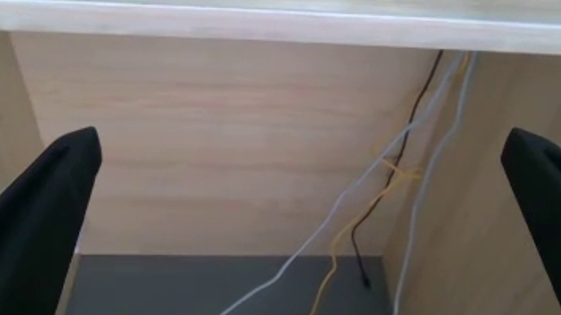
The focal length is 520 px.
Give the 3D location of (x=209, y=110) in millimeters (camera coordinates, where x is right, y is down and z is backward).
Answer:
(-128, -81, -920)

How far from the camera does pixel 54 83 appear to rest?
854 millimetres

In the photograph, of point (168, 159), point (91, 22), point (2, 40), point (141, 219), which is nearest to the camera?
point (91, 22)

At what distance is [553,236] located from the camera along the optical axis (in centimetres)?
11.3

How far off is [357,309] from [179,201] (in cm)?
45.9

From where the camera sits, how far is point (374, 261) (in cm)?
123.7

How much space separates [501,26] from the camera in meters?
0.289

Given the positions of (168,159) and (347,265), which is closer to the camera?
(168,159)

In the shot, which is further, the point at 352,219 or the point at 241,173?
the point at 352,219

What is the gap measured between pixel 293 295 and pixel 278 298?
37 millimetres

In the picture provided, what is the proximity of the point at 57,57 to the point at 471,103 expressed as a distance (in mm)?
656

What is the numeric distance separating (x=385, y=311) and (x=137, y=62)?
75.6 centimetres

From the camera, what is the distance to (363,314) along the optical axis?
1160 millimetres

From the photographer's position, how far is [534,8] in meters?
0.302

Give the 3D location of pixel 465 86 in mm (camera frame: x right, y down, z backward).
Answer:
(293, -113, -850)

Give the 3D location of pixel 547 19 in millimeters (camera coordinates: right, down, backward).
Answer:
(147, -76, -295)

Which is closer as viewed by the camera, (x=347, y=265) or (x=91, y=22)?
(x=91, y=22)

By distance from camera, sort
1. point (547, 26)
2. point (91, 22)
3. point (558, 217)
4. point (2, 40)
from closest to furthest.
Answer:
point (558, 217) → point (91, 22) → point (547, 26) → point (2, 40)

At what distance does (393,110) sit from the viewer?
93.8cm

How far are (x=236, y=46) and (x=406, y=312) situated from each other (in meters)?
0.652

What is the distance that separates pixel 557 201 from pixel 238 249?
1130 millimetres

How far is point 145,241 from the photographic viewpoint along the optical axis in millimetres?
1176

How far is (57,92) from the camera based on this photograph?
2.844 feet
